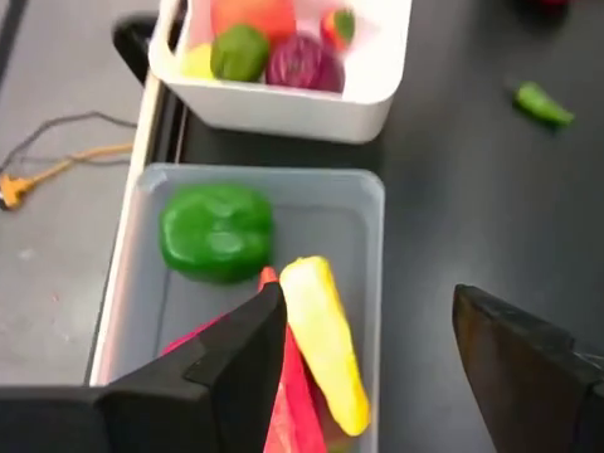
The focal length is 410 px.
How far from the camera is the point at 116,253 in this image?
0.312 metres

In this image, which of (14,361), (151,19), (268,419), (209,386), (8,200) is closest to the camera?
(209,386)

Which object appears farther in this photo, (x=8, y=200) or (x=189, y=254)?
(x=8, y=200)

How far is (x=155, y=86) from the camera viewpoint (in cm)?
39.8

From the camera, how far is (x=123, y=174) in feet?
4.479

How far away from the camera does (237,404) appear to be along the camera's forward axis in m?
0.070

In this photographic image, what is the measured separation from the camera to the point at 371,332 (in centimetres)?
29.4

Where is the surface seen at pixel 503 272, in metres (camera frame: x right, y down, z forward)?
(0.169, 0.038, 0.328)

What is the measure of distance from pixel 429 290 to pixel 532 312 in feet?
0.279

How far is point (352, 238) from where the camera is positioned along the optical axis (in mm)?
348

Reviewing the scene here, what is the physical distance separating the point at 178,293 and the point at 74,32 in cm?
160.1

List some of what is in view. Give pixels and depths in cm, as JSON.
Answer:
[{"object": "yellow squash", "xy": [325, 340], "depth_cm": 26.4}, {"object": "green pepper", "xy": [217, 232], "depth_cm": 29.0}, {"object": "purple-red onion", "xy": [310, 62], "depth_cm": 30.6}, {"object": "red pepper", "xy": [291, 402], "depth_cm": 26.3}, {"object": "small green fruit", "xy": [238, 50], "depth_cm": 31.1}]

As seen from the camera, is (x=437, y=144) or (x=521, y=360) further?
(x=437, y=144)

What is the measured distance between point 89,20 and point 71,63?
0.612 ft

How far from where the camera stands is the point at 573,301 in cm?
31.5

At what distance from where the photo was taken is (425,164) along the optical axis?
36.1cm

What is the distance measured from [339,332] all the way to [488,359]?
0.622ft

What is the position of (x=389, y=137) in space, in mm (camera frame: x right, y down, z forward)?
(81, -82, 372)
